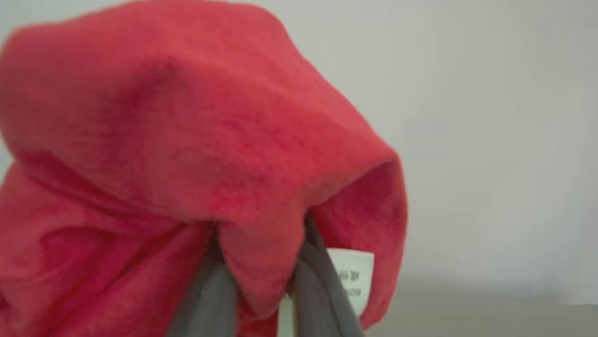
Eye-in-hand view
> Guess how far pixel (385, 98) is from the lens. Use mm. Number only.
397
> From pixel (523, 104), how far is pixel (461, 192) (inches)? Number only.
5.4
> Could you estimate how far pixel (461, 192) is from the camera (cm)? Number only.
49.2
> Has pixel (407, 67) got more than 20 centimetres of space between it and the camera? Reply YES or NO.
YES
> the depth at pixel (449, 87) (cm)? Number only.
41.1
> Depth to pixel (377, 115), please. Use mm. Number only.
404
